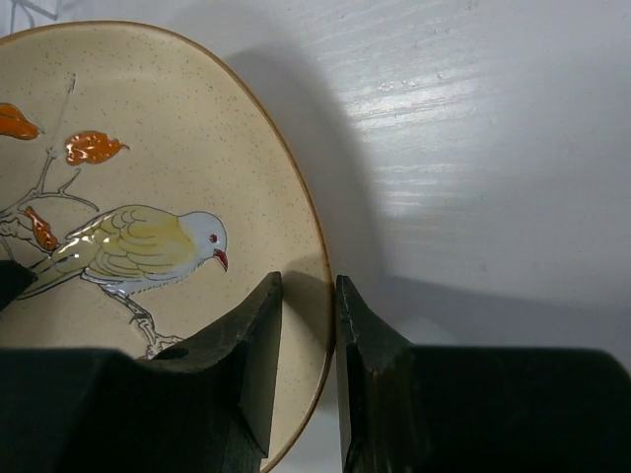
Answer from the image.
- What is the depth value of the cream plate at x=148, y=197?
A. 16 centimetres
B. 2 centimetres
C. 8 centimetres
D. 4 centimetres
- A.
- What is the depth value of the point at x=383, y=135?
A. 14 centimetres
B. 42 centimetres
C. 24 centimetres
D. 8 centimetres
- A.
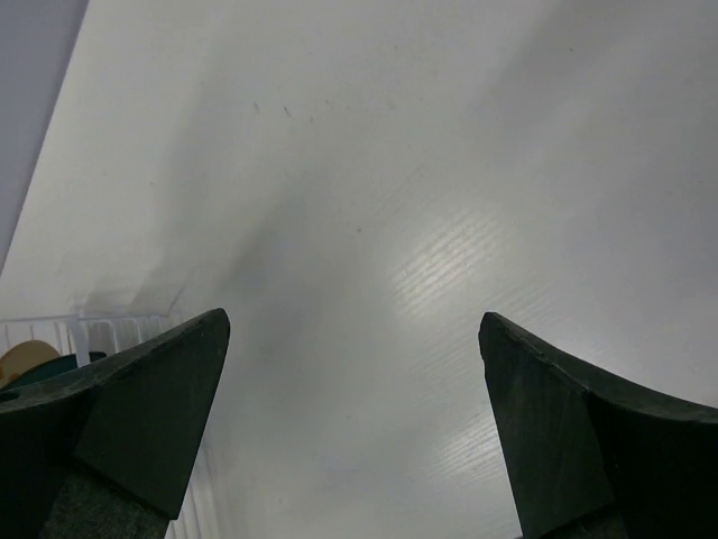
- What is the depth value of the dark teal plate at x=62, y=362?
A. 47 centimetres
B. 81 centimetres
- A.
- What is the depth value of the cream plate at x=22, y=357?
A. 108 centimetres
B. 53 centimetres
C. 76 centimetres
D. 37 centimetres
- B.
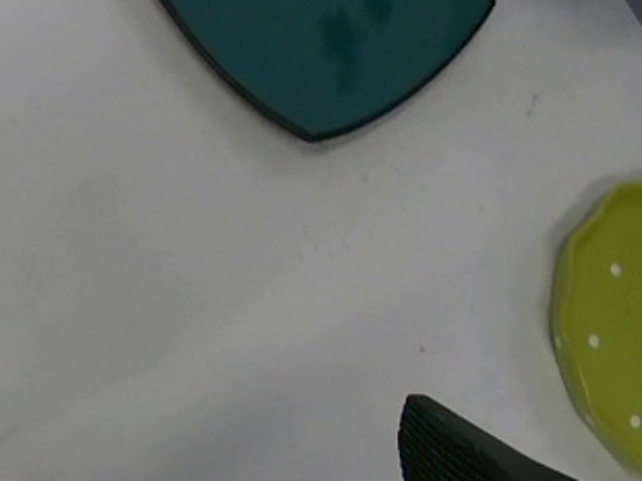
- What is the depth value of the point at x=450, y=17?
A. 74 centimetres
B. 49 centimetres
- B.
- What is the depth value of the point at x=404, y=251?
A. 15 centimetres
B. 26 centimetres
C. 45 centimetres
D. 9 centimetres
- C.
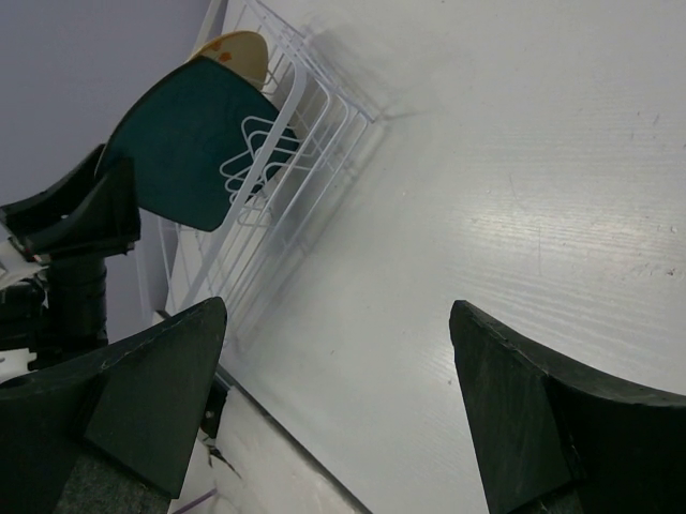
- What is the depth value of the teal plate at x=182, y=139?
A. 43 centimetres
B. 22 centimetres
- A.
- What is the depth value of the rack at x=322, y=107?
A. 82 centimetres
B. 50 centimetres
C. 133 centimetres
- B.
